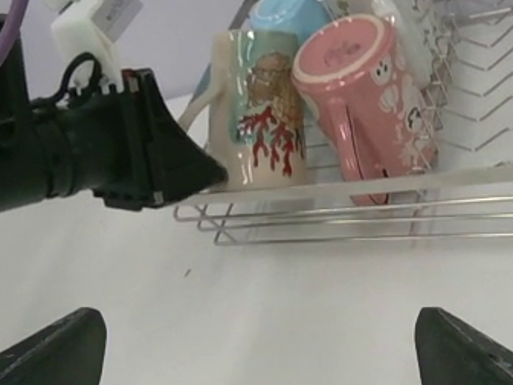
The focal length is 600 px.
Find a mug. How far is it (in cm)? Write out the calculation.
Position in the image: (353, 77)
Edge pixels: (319, 124), (413, 79)
Span in the image = sqrt((413 - 319)^2 + (124 - 79)^2) = 104 px
Physical span ≈ 8.1 cm
Depth = focal length * physical span / span in the image = 600 * 8.1 / 104 = 46.7 cm
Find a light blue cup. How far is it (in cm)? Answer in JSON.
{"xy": [289, 11], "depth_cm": 54.2}
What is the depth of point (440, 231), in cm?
49.1
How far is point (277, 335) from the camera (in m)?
0.502
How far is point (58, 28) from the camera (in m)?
0.399
